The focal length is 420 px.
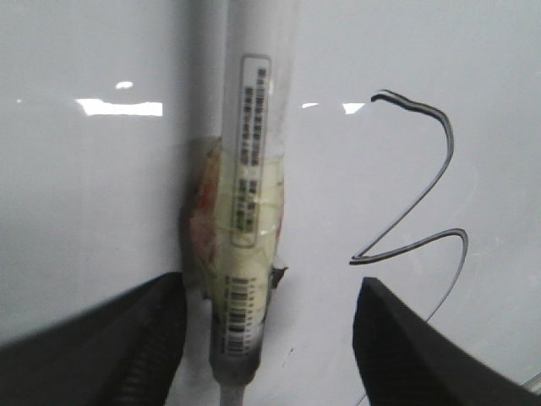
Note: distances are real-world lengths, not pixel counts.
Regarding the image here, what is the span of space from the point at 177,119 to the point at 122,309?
4.8 centimetres

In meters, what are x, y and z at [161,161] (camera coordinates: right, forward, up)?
(-0.024, 0.091, 0.005)

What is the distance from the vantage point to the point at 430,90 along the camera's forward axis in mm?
125

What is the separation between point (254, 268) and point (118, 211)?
0.032 metres

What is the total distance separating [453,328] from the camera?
20.1cm

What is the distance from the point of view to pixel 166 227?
99 millimetres

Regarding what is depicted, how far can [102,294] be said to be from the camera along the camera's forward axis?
0.097 meters

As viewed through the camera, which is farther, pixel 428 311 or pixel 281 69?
pixel 428 311

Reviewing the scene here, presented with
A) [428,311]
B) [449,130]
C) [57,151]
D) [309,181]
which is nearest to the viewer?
[57,151]

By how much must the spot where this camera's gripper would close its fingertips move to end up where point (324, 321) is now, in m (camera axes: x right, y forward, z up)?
(0.019, 0.028, -0.014)

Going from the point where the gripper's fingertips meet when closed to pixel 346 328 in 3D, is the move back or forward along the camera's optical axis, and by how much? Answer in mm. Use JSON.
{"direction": "forward", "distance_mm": 36}

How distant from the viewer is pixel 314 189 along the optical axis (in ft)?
0.385

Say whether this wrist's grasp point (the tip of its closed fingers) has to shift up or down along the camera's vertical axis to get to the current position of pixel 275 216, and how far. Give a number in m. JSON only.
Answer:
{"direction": "up", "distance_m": 0.026}

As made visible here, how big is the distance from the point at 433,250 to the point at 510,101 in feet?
0.199

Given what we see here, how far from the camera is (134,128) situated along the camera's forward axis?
86 millimetres

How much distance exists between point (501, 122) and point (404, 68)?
57 mm

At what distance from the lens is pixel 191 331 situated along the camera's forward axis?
0.383 ft

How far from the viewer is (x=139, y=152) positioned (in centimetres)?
8.8

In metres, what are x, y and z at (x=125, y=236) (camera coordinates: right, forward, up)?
(-0.033, 0.094, -0.011)

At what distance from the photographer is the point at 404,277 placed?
0.521ft

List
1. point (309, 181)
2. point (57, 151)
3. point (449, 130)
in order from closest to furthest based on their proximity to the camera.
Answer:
1. point (57, 151)
2. point (309, 181)
3. point (449, 130)

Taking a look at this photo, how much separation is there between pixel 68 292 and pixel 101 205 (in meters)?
0.022

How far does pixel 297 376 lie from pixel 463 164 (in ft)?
0.313

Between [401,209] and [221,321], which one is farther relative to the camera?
[401,209]

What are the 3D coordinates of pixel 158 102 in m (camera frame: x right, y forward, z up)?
(-0.023, 0.086, 0.017)

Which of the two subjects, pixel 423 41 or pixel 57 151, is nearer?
pixel 57 151

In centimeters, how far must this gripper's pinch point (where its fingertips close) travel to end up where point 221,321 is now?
2.2
